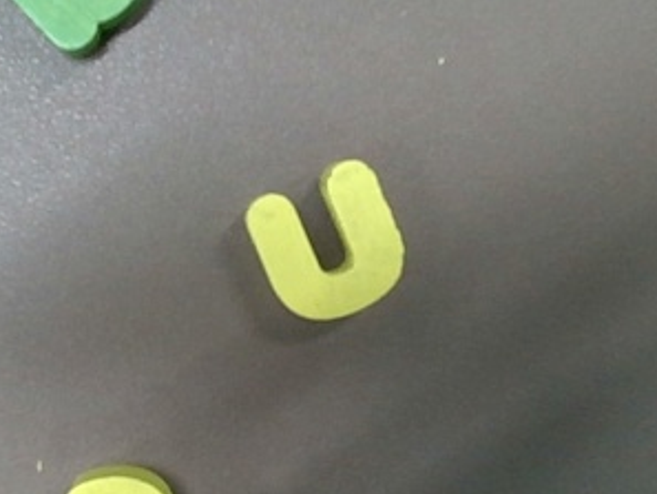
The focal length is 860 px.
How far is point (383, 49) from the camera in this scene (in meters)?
0.15

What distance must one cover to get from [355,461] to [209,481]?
0.086 ft

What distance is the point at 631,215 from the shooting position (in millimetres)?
161

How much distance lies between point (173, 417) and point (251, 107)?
5.6 cm

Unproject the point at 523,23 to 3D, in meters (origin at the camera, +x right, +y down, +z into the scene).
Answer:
(0.033, -0.039, 0.156)

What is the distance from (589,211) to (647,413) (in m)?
0.04

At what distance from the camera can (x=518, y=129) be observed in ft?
0.52

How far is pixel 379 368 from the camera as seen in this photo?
15.5 cm

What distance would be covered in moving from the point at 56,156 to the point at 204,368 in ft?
0.15

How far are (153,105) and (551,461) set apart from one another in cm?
9.5

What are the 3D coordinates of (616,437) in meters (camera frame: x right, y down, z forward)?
(0.050, 0.034, 0.163)

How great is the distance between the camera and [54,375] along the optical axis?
0.14 meters

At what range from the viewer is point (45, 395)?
0.475 feet

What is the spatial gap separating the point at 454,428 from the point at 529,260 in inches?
1.28

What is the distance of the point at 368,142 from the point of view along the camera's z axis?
0.15m

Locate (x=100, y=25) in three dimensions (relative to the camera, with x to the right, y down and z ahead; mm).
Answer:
(-38, -37, 138)

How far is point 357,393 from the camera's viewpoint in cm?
15.4

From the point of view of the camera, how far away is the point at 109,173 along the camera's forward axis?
0.14 metres
